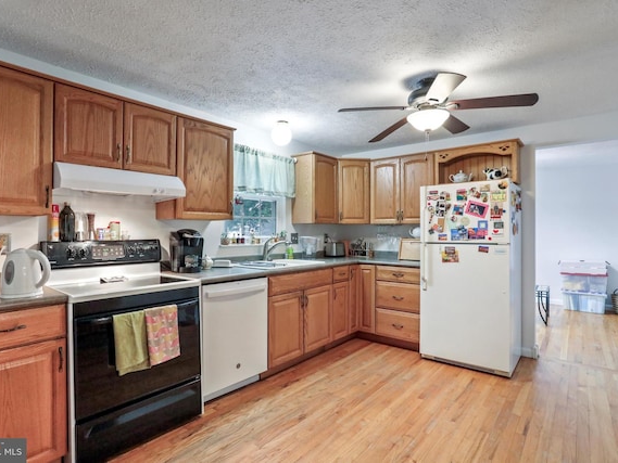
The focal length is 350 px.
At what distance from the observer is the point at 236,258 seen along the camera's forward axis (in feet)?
11.3

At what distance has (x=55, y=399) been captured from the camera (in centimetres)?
170

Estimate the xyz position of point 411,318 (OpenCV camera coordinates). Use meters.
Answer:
(1.02, 0.87, 3.57)

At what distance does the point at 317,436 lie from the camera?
6.87 feet

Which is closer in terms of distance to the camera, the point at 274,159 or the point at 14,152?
the point at 14,152

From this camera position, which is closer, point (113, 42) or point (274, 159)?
point (113, 42)

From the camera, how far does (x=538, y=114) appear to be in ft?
10.6

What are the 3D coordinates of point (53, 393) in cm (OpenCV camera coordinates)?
(-125, 80, 169)

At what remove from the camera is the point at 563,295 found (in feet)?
18.3

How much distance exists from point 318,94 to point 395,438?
242cm

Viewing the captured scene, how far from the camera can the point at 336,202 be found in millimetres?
4313

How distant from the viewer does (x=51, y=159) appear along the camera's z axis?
2.01 meters

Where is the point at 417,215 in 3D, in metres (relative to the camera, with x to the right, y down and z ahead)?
(1.19, -0.18, 3.92)

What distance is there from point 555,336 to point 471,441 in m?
2.83

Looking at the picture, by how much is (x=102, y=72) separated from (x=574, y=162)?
6059 millimetres

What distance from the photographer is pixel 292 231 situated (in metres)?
4.14

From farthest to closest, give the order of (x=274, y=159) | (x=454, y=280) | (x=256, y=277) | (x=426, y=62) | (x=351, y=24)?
(x=274, y=159) > (x=454, y=280) > (x=256, y=277) > (x=426, y=62) > (x=351, y=24)

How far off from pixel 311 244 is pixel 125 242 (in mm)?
2214

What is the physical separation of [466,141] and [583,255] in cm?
349

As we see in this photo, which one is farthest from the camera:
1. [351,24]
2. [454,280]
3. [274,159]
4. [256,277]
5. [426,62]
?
[274,159]

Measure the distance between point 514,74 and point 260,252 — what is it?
263cm

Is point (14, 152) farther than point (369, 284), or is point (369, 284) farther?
point (369, 284)

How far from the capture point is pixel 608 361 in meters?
3.36
